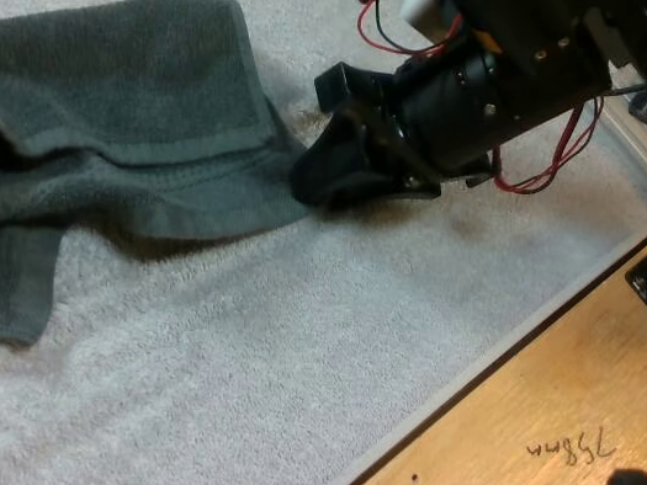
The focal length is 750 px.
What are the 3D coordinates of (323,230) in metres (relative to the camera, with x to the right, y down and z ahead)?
(0.000, -0.007, 0.450)

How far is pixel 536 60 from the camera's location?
0.33 meters

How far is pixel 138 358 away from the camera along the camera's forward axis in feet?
1.22

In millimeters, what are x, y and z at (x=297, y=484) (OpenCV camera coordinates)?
(-13, 120, 373)

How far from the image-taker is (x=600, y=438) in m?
0.46

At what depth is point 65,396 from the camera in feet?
1.15

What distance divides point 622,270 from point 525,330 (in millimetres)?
113

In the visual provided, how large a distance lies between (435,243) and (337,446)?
0.503 feet

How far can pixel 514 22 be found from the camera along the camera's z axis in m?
0.31

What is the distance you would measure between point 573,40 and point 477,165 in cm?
11.3

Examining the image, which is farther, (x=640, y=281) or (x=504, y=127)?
(x=640, y=281)

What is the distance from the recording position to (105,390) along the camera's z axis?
359 mm

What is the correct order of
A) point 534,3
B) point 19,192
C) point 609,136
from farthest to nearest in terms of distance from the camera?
point 609,136 > point 19,192 > point 534,3

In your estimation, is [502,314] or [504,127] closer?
[504,127]

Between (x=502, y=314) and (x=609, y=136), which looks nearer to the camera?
(x=502, y=314)

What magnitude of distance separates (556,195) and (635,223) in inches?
2.85

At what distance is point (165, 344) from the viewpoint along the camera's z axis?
38.1cm

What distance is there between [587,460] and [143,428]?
10.19 inches

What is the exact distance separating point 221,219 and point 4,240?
0.364 feet

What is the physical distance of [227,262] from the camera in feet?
1.36

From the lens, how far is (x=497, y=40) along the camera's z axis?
0.32 meters

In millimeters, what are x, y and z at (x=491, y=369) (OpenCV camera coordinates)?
(101, 77, 450)

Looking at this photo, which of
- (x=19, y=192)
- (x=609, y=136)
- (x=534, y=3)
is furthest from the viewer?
(x=609, y=136)
